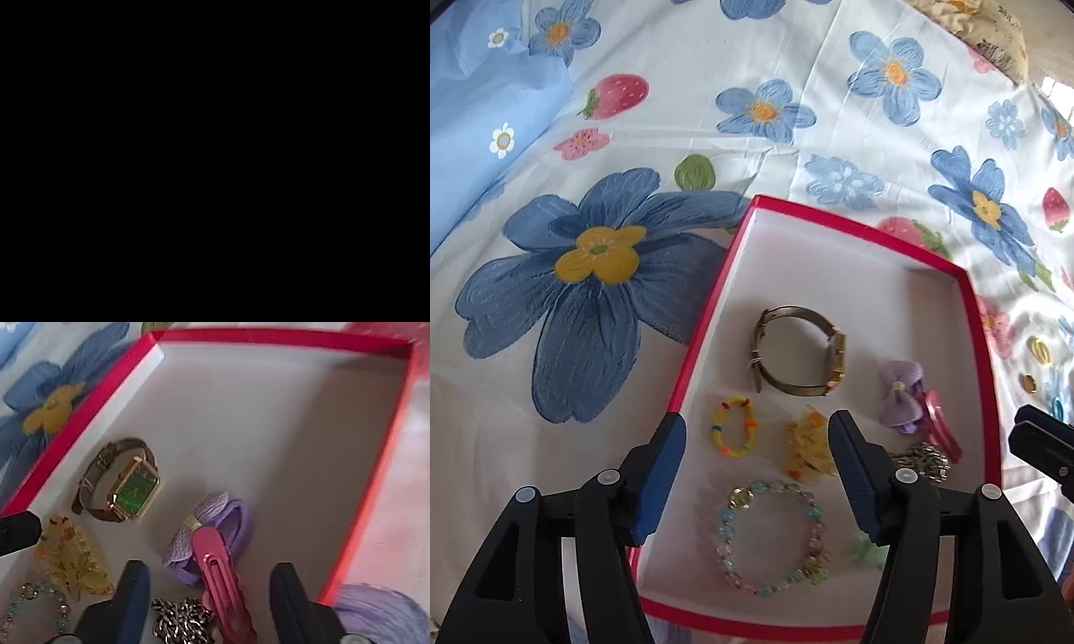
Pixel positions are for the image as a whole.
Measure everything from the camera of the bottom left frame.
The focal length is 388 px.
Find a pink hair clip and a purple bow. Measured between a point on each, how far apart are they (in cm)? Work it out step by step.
Pink hair clip: at (226, 586), depth ≈ 16.4 cm
Purple bow: at (218, 521), depth ≈ 18.7 cm
Gap in the image plane ≈ 2.7 cm
Depth gap = 18.7 - 16.4 = 2.3 cm
Total distance = sqrt(gap in the image plane^2 + depth gap^2) = sqrt(2.7^2 + 2.3^2) = 3.5 cm
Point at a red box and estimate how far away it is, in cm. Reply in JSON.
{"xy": [369, 492], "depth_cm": 14.5}
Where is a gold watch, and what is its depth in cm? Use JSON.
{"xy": [125, 490], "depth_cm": 22.0}
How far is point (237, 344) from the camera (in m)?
0.266
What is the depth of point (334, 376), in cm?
22.5
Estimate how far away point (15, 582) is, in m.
0.238
